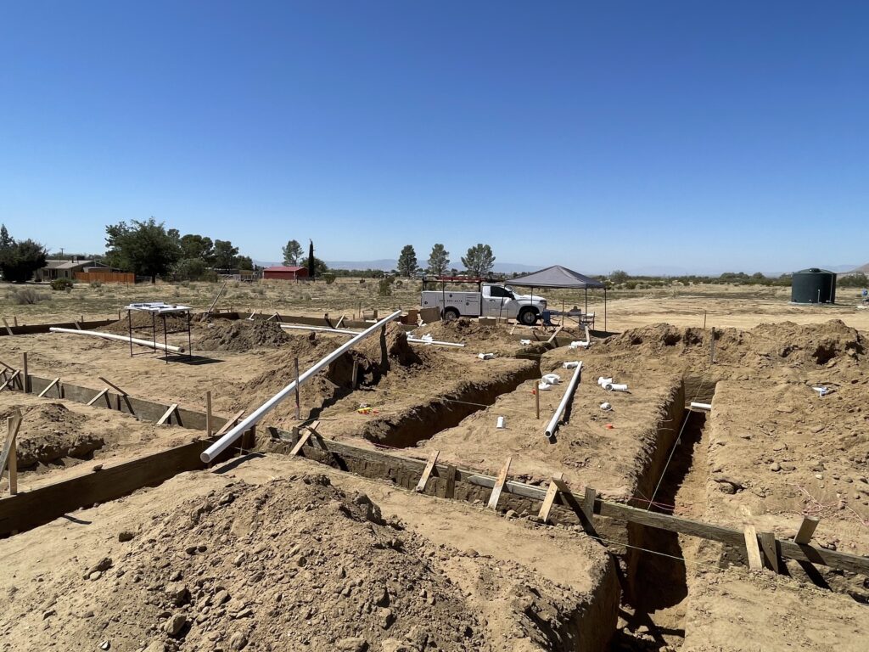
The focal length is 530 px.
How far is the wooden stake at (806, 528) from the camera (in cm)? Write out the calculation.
Endpoints: (813, 516), (799, 544)
Actual span ≈ 29.3 cm
Apparent span = √((813 − 799)² + (544 − 516)²) = 31 px
Depth = focal length × actual span ÷ apparent span = 530 × 29.3 ÷ 31 = 500.9 cm
